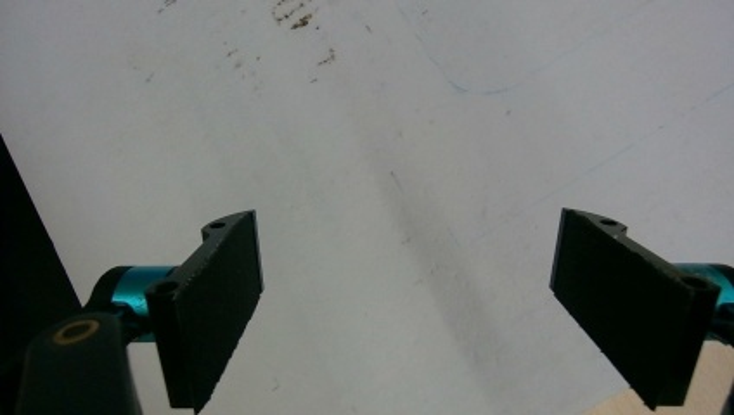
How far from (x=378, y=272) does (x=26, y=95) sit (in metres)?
0.30

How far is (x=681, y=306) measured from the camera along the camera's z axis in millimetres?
63

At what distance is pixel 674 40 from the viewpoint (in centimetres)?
23.9

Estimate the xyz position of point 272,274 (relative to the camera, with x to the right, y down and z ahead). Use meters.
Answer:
(-0.063, 0.045, 0.253)

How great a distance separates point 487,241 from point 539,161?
61 mm

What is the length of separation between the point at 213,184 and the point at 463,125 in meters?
0.17

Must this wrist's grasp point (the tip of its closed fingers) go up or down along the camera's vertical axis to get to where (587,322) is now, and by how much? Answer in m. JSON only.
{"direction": "down", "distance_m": 0.021}

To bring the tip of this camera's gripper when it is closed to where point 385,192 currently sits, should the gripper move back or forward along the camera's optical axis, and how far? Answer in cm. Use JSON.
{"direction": "forward", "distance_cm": 13.7}

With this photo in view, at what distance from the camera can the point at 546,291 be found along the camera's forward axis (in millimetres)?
234

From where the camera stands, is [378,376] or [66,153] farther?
[66,153]

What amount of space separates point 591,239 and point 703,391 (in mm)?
233

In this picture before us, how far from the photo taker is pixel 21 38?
0.29 meters

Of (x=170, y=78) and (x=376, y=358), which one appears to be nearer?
(x=376, y=358)

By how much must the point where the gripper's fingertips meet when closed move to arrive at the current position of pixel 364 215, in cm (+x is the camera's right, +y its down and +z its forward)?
(-1.0, -0.1, 13.7)

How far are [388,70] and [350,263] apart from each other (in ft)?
0.44

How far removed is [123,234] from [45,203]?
0.07m

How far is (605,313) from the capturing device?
8.3 cm

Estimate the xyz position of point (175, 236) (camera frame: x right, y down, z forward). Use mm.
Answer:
(-134, 20, 263)

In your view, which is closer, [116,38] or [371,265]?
[371,265]

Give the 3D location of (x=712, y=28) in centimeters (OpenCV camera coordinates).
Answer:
(21.8, -11.3, 23.7)

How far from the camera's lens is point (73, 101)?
279 millimetres

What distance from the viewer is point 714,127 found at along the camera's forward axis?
0.23 meters

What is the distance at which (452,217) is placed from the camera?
24.4 cm

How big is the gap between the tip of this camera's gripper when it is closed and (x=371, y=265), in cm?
13.8

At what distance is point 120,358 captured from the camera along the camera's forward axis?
5.3 centimetres
